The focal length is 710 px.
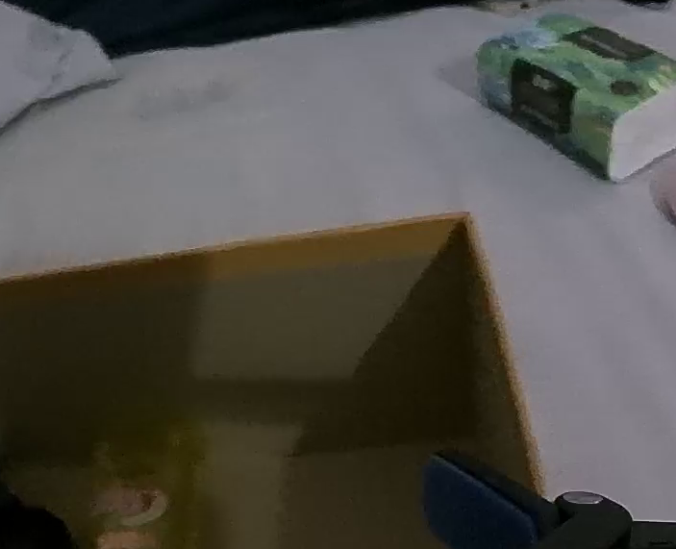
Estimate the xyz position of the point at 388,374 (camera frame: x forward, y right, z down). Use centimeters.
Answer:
(27.1, 1.9, 3.7)

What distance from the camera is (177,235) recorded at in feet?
1.440

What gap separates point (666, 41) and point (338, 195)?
0.355m

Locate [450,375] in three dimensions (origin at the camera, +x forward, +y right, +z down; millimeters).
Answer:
(272, 43, 38)

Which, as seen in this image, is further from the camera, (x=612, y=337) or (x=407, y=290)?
(x=612, y=337)

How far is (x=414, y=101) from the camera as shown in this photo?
52.6cm

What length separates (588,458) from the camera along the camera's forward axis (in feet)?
0.928

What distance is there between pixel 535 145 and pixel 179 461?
30.9 cm

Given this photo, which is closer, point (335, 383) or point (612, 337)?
point (335, 383)

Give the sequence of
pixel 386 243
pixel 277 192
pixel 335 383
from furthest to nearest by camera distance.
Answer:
pixel 277 192
pixel 335 383
pixel 386 243

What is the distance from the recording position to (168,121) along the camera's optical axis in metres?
0.564

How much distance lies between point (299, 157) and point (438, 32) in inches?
8.66

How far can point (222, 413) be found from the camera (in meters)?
0.283

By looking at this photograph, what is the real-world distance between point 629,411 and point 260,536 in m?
0.166

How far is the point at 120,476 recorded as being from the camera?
26.9cm

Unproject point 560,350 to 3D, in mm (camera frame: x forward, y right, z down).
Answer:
(330, 106, 35)

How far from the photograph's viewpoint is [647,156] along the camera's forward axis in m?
0.428

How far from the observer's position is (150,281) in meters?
0.240

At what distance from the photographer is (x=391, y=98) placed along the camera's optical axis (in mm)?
535

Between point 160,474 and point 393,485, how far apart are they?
94 millimetres

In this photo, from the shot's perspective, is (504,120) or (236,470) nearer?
(236,470)

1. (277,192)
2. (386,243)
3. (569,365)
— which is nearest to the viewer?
(386,243)

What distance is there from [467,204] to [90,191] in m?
0.266
